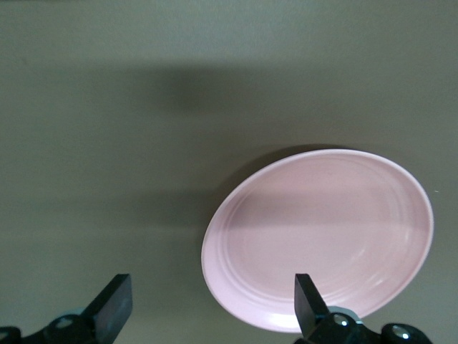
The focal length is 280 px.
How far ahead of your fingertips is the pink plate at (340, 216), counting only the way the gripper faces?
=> 9 centimeters
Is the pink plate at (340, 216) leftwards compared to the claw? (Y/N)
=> N
